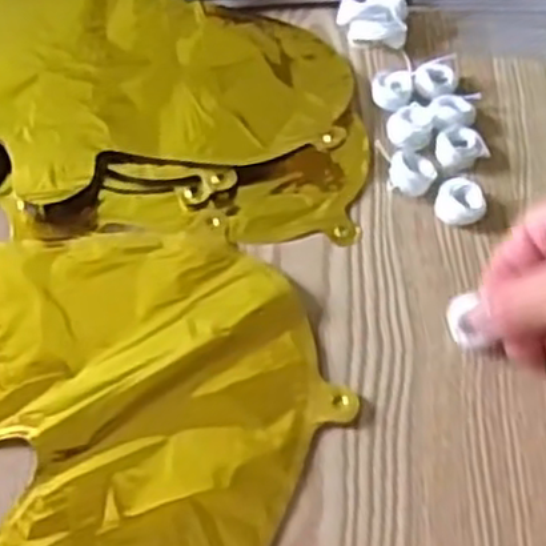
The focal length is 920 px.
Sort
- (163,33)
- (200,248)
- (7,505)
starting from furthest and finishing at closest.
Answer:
(163,33) > (200,248) > (7,505)

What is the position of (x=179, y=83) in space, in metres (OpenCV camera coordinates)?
(-0.049, -0.100, 0.477)

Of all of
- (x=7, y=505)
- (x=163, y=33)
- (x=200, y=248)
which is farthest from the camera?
(x=163, y=33)

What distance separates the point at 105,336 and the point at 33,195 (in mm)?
84

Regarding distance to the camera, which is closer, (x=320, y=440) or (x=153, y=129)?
(x=320, y=440)

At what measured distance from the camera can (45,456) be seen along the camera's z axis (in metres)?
0.377

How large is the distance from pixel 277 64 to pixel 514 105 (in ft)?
0.404

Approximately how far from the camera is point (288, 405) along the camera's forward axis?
1.270 feet

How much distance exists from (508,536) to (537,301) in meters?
0.087

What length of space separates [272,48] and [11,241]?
0.173 meters

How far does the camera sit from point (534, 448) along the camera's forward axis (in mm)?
381

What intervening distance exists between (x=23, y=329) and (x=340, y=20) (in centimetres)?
24.3

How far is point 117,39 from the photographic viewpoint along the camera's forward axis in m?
0.493

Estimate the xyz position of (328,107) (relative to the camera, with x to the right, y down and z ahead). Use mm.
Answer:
(28, -84, 465)

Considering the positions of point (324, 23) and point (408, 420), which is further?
point (324, 23)

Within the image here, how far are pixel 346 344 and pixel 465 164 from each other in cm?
11.4

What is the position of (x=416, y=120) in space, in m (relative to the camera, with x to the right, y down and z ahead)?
(0.071, -0.076, 0.462)

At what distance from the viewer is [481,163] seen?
1.497ft

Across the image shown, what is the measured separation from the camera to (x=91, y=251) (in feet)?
1.410

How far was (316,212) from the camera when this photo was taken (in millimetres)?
443

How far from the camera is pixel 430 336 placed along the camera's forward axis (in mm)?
406

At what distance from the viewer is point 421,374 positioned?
15.64 inches

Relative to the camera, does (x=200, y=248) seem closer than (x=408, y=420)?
No
